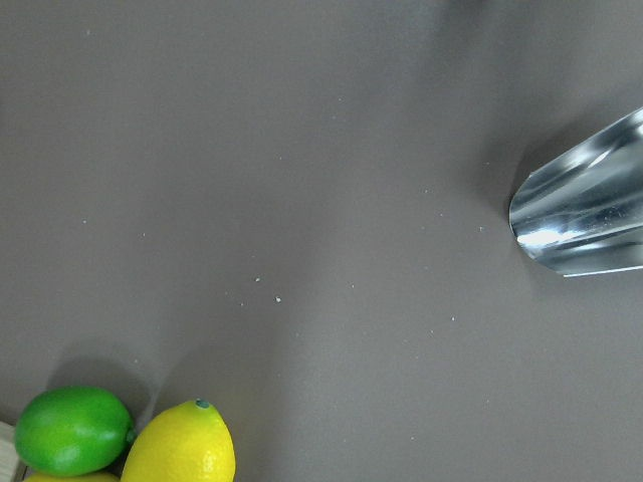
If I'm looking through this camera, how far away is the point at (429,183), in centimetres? 30.5
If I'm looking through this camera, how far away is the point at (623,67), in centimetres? 29.6
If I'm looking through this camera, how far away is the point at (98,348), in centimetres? 32.1
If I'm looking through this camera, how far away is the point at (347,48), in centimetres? 30.1
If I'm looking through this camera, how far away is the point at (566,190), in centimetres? 29.2
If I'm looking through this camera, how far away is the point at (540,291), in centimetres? 30.7
